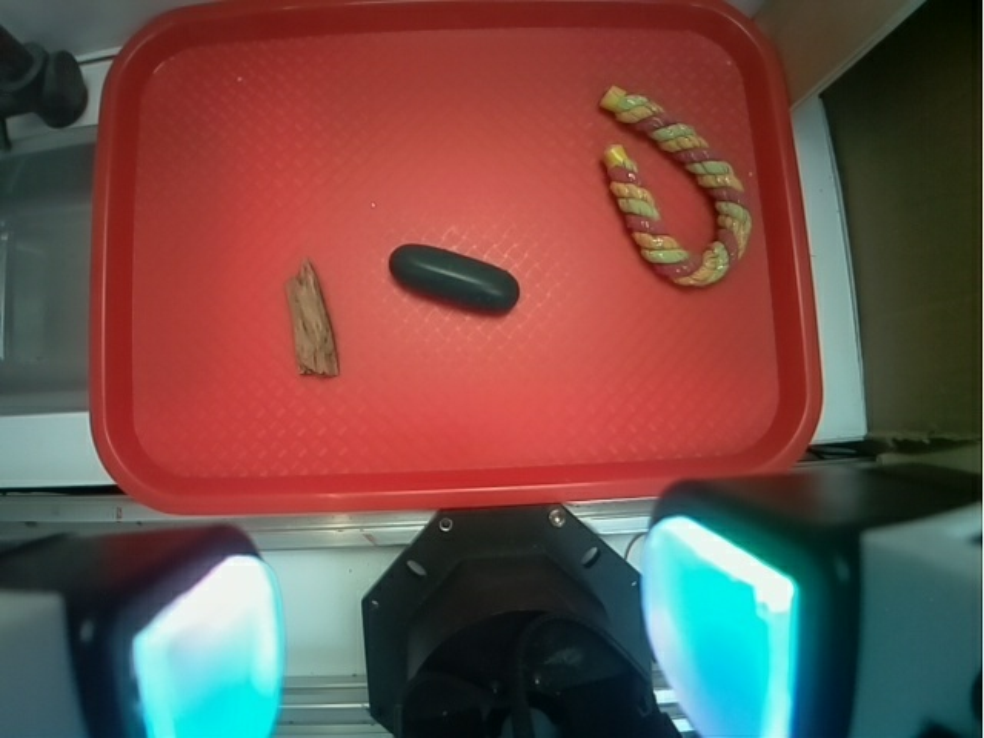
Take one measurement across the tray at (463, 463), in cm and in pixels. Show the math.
Physical span ≈ 39.8 cm
Opposite edges: (94, 257), (807, 257)
Apparent span = 807 − 94 = 713 px
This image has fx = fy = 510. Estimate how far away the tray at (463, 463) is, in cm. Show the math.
Distance from the camera = focal length × physical span ÷ apparent span = 510 × 39.8 ÷ 713 = 28.5 cm
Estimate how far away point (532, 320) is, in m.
0.28
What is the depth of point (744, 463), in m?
0.28
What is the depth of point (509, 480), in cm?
26.8
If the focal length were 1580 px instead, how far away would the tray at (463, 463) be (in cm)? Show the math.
Distance from the camera = focal length × physical span ÷ apparent span = 1580 × 39.8 ÷ 713 = 88.2 cm
